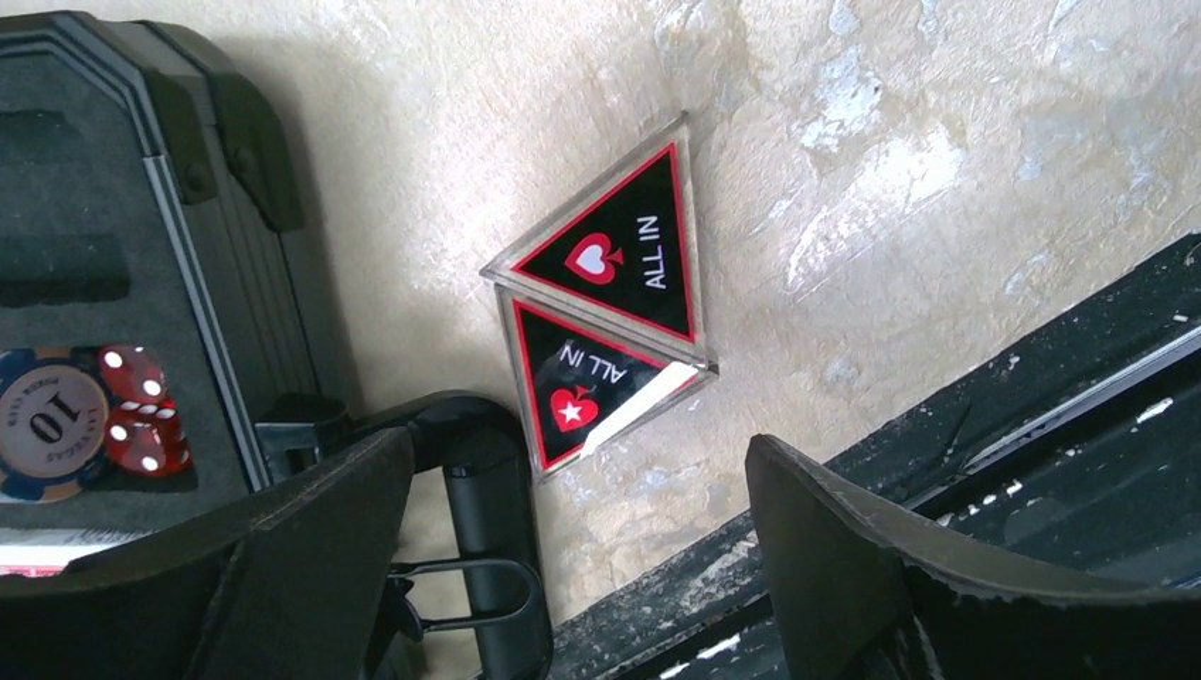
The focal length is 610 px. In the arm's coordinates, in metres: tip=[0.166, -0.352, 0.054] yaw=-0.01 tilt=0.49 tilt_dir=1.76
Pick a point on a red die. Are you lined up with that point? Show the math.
Red die: pixel (143, 438)
Spot straight below the gripper: (596, 378)
Error right in the picture ≈ -0.113 m
Error up in the picture ≈ -0.004 m
Picture right, in the arm's axes = (cos(yaw), sin(yaw)) = (cos(-0.01), sin(-0.01)) = (1.000, -0.010)
Picture up, in the arm's axes = (-sin(yaw), cos(yaw)) = (0.010, 1.000)
Move = error right × picture right + error up × picture up = -0.113 × (1.000, -0.010) + (-0.004) × (0.010, 1.000) = (-0.113, -0.003) m
Goal = tip + move = (0.166, -0.352) + (-0.113, -0.003) = (0.053, -0.355) m
Length of the move = √((-0.113)² + (-0.003)²) = 0.113 m
Lined up (within 0.02 m)? 0.113 ≥ 0.02, so no
